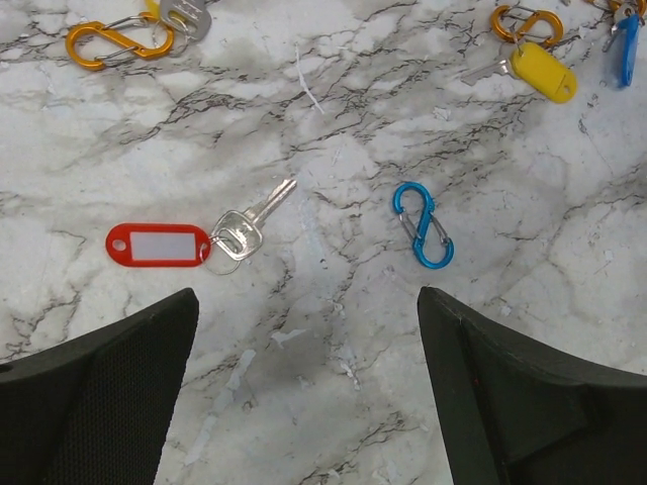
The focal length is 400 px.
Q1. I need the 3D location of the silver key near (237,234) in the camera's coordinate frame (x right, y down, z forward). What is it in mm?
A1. (-47, -7, 206)

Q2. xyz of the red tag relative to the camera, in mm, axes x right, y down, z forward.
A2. (-93, -1, 192)

